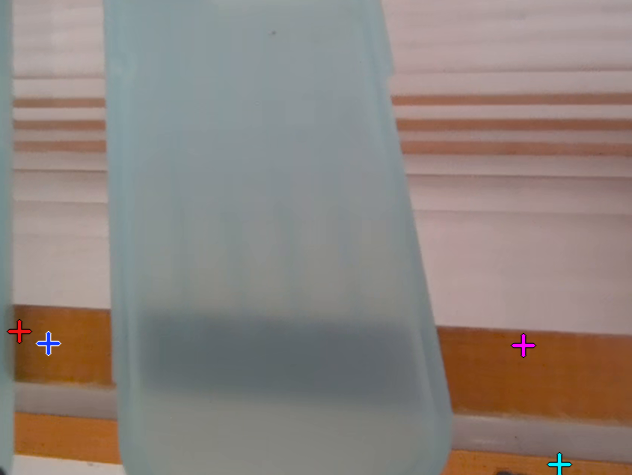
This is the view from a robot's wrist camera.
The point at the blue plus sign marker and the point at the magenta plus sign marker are 5 inches apart.
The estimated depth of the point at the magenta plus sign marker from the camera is 5 inches.
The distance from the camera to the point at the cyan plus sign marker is 10 inches.
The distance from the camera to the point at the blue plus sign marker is 5 inches.
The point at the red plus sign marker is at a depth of 5 inches.
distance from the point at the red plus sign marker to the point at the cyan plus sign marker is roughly 9 inches
